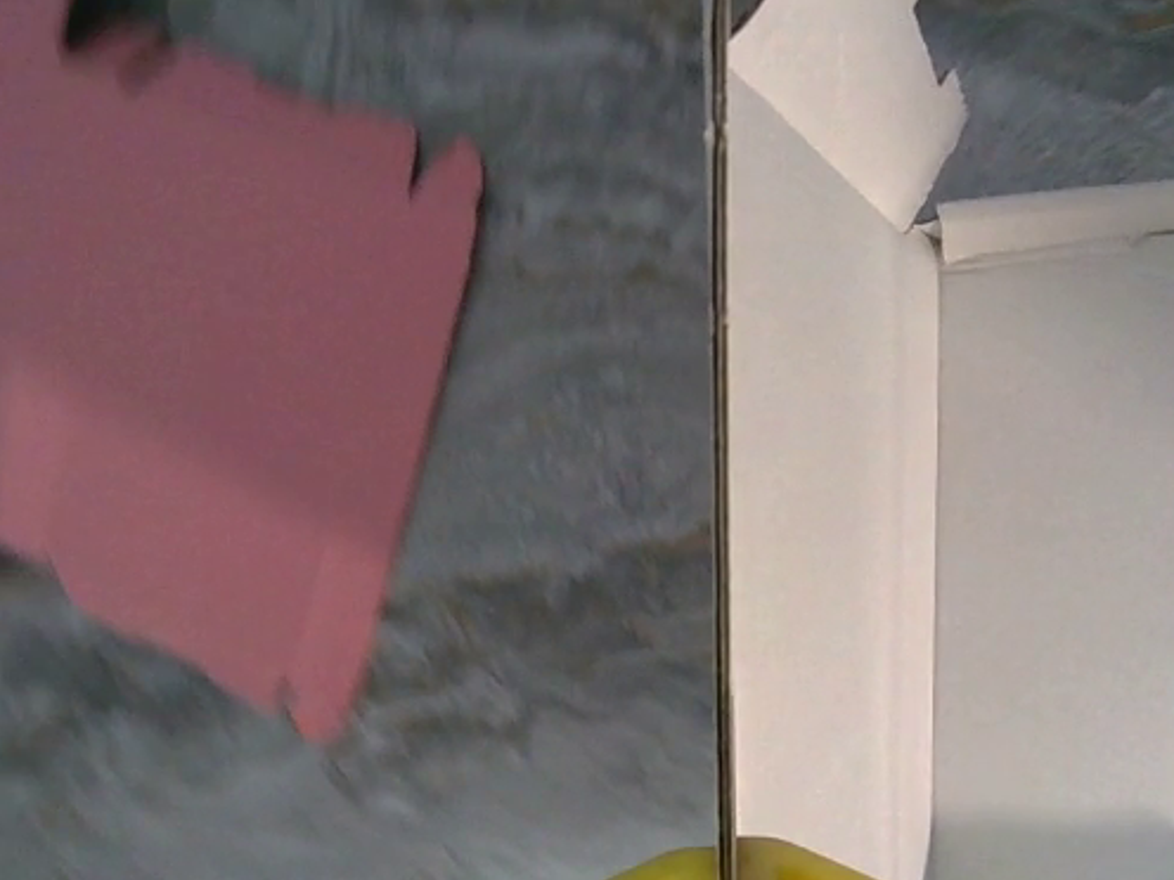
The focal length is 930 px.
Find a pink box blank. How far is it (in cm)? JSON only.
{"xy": [209, 285], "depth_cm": 34.3}
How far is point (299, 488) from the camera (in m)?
0.35
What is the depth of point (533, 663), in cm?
32.5
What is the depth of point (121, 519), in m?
0.38
